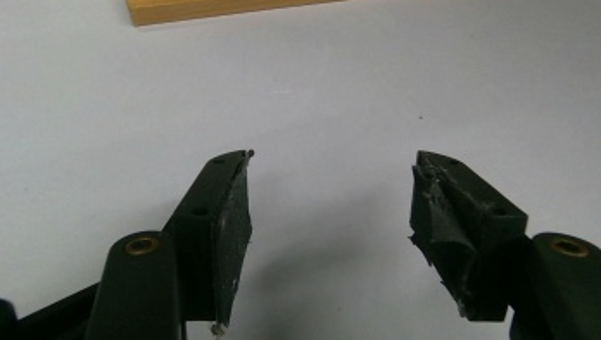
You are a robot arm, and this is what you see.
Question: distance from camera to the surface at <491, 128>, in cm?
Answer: 16.9 centimetres

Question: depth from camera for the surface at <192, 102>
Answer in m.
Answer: 0.151 metres

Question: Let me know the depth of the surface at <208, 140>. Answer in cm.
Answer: 14.2 centimetres

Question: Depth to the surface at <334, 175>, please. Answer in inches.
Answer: 5.6 inches

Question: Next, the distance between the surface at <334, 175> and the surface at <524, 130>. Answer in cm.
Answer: 9.7 centimetres

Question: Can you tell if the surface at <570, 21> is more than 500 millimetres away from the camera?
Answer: no

